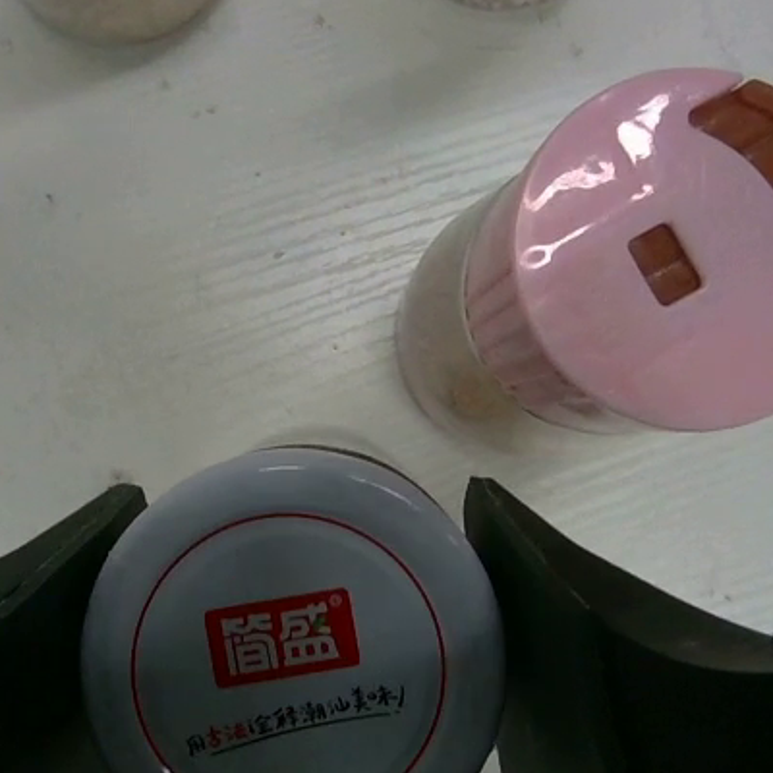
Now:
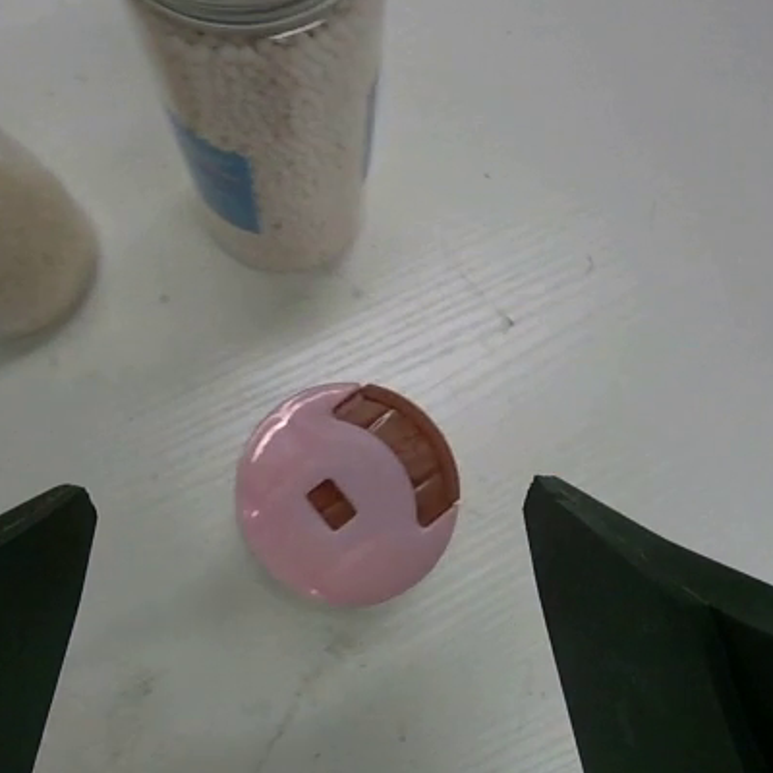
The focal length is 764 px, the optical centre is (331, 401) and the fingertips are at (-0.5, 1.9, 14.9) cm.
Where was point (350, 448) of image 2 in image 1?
[713, 180]
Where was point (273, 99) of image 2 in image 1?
out of view
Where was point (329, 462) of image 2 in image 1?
[674, 198]
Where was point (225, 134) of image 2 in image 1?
out of view
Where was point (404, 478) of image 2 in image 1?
out of view
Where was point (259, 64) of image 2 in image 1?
out of view
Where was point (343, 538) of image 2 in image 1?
[674, 320]
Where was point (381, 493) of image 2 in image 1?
[749, 260]
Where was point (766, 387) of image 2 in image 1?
out of view
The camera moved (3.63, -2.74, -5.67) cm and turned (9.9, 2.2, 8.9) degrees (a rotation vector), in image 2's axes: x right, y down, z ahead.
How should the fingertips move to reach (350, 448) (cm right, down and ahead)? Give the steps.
In image 1: (713, 180)
Lens distortion: small
With the camera's turn undone = (713, 180) rotated by (-9.9, -2.2, -8.9) degrees = (637, 269)
Parallax in x = 637 − 350 = 287 px
Pixels from centre = 637 − 331 = 306 px
Depth = (focal length × move right − pixels from centre × move ahead) ÷ parallax = (764 × 3.63 − 306 × (-5.67)) ÷ 287 = (2773.32 − (-1735.02)) ÷ 287 = 4508.34 ÷ 287 = 15.7 cm
Right of the camera = (x − centre x) × depth ÷ focal length = (350 − 331) × 15.7 ÷ 764 = 0.4 cm
Down from the camera = (y − centre y) × depth ÷ focal length = (448 − 401) × 15.7 ÷ 764 = 1.0 cm
Offset = (right, down, depth) − fingertips = (0.4, 1.0, 15.7) − (-0.5, 1.9, 14.9) = (0.9, -0.9, 0.8) cm
If I closed now, would that point be between the fingertips? maybe
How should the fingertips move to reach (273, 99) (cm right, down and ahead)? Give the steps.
In image 1: out of view, so can't triangulate
Estimated depth ≈ 16.7 cm
Right of the camera = (x − centre x) × depth ÷ focal length = (273 − 331) × 16.7 ÷ 764 = -1.3 cm
Down from the camera = (y − centre y) × depth ÷ focal length = (99 − 401) × 16.7 ÷ 764 = -6.6 cm
Offset = (right, down, depth) − fingertips = (-1.3, -6.6, 16.7) − (-0.5, 1.9, 14.9) = (-0.8, -8.5, 1.8) cm
If I closed now, would that point be between the fingertips? no
